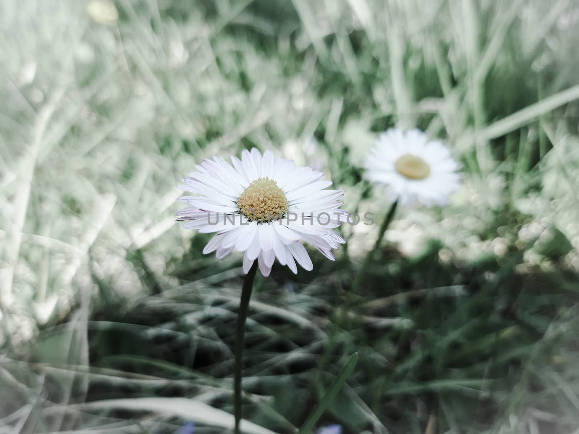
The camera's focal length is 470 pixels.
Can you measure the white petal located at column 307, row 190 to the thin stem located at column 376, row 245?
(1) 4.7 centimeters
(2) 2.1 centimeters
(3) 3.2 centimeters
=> 2
